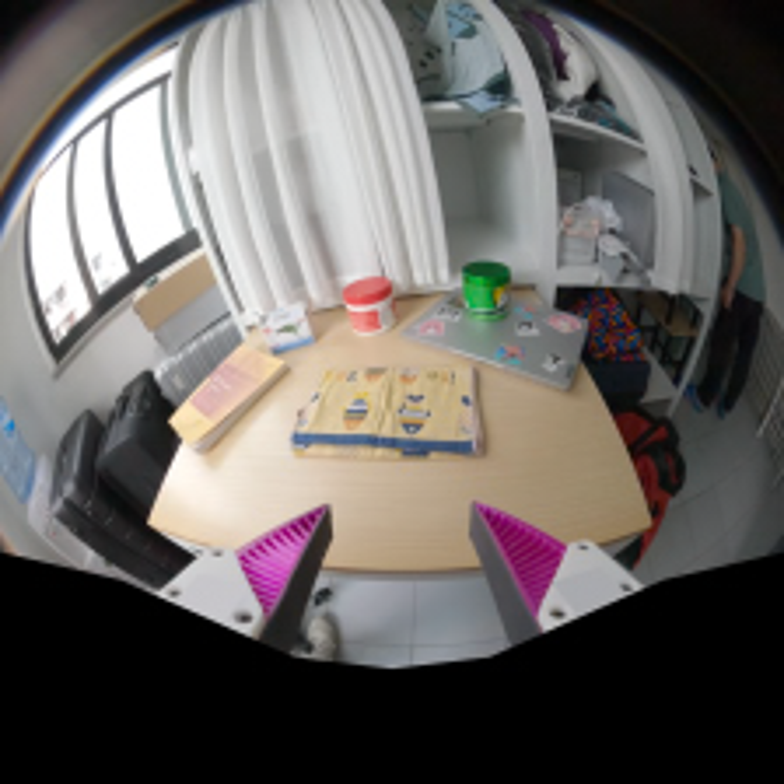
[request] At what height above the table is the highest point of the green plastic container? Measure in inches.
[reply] 4 in
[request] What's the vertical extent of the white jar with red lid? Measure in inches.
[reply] 3 in
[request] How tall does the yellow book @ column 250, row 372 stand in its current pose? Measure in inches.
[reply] 1 in
